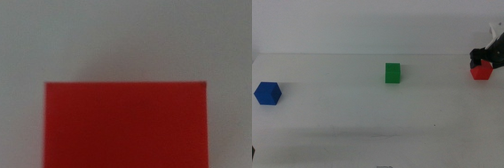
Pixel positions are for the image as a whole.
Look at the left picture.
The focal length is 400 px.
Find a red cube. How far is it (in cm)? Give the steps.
Position in the image: (124, 164)
Opposite edges: (42, 166), (208, 166)
Apparent size = 208 - 42 = 166 px
Actual size ≈ 4.9 cm
Distance from the camera = focal length · actual size / apparent size = 400 · 4.9 / 166 = 11.8 cm
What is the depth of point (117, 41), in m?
0.172
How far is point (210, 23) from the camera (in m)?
0.172
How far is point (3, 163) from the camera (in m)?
0.169
